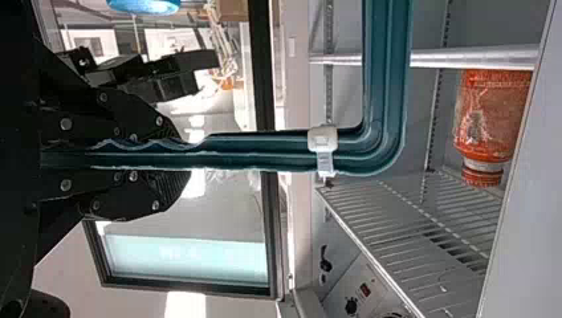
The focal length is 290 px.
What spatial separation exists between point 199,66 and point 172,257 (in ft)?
1.870

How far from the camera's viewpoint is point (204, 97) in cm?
67.9

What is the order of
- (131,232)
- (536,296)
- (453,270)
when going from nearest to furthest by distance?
(536,296) → (453,270) → (131,232)

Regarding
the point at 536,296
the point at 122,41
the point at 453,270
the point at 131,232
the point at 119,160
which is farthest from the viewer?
the point at 131,232

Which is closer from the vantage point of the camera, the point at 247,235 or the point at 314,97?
the point at 314,97

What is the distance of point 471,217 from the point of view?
51.4 centimetres

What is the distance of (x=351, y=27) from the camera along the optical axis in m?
0.569

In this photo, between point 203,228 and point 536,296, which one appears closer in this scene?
point 536,296

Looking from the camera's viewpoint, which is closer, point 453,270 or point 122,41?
point 453,270

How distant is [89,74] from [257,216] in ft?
1.573

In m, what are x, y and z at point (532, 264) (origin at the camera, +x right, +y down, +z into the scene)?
(0.129, 0.055, 0.146)

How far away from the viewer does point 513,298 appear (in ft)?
0.519

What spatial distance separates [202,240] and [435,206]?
56.3cm

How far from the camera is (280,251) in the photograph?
2.252 feet

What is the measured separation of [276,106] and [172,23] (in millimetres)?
307

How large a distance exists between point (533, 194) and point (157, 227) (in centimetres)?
79.0

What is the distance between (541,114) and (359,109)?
1.662 feet

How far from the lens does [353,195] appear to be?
625 mm

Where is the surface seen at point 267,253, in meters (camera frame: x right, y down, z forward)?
(-0.034, 0.232, 0.693)

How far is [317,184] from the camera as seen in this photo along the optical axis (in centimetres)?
65.8

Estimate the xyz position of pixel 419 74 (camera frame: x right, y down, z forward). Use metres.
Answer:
(0.317, -0.191, 0.655)

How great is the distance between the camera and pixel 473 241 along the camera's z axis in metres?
0.453

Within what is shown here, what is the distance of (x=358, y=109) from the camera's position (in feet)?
2.068
